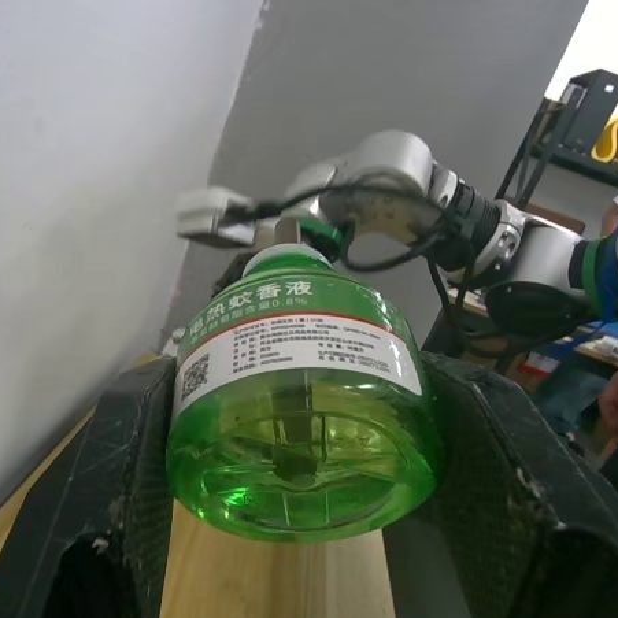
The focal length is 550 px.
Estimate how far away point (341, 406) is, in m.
0.073
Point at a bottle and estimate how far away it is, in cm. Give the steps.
Position in the image: (303, 439)
Edges: (176, 392), (428, 392)
Size in the image = 428 - 176 = 252 px
Physical size ~ 3.7 cm
Distance from the camera = focal length * physical size / size in the image = 550 * 3.7 / 252 = 8.1 cm
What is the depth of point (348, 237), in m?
0.357
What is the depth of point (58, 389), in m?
0.410
